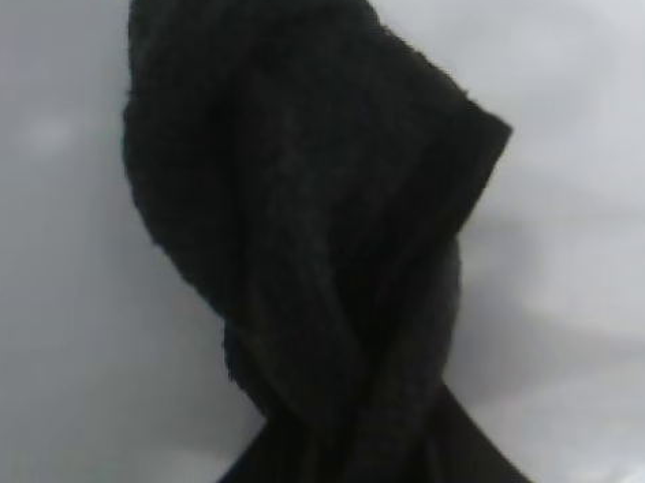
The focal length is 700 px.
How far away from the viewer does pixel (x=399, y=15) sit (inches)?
Pixel (x=399, y=15) sits about 5in away.
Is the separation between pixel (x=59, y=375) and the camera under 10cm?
No.
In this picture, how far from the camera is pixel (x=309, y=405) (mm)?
I'd estimate 93mm.
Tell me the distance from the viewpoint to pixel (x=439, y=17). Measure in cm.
About 13cm.
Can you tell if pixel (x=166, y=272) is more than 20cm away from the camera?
No.
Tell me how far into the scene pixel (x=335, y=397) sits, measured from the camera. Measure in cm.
Roughly 9cm.
